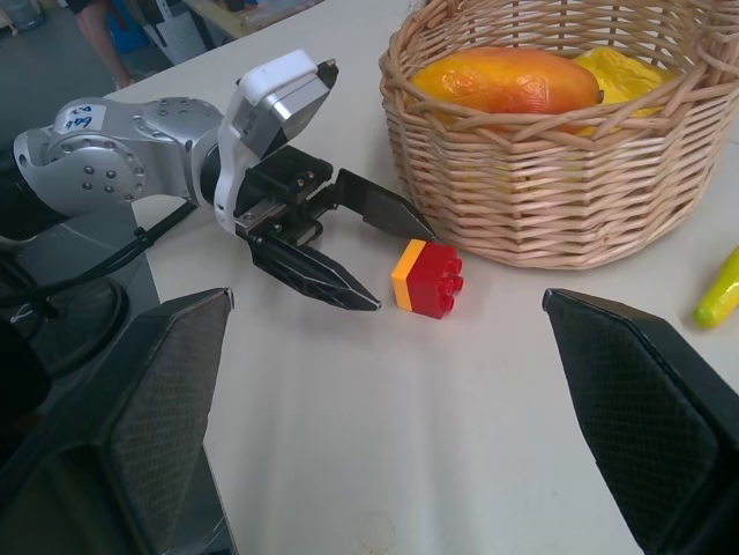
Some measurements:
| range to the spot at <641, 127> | 19 centimetres |
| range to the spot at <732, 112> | 21 centimetres |
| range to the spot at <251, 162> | 25 centimetres |
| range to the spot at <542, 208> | 23 centimetres |
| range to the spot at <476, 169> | 23 centimetres |
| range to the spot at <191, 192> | 28 centimetres |
